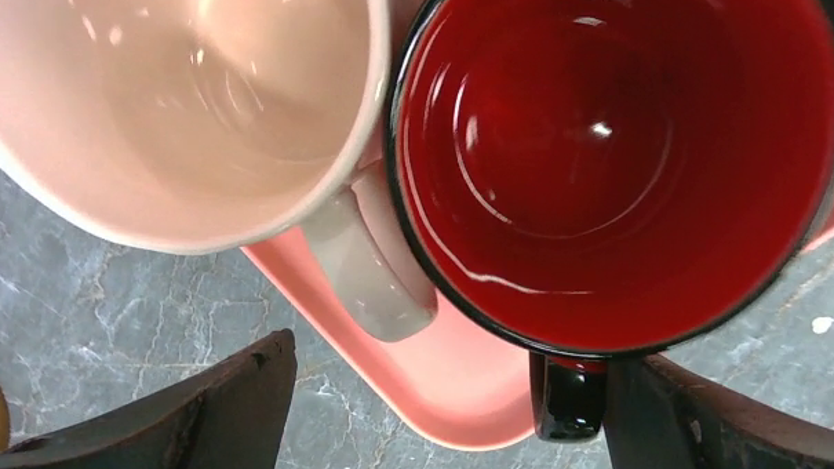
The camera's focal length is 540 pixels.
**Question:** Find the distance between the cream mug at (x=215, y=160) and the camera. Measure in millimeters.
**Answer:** Somewhere near 135 mm.

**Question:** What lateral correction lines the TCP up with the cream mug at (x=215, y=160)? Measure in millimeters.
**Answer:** It's 57 mm left.

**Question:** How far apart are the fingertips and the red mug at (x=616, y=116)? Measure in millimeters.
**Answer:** It's 85 mm.

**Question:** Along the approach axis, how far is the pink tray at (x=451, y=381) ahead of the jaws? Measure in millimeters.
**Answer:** About 25 mm.

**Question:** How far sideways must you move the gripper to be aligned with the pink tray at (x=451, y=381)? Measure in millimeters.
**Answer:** Close to 3 mm right.

